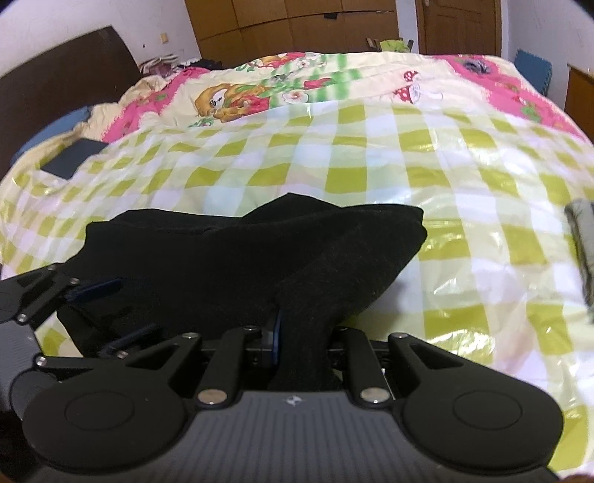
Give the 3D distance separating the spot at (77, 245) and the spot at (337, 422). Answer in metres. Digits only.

0.508

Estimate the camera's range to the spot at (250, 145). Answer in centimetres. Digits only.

47.0

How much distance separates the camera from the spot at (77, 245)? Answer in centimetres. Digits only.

37.5

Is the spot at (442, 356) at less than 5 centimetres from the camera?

Nope

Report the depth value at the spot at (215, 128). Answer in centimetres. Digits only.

59.9

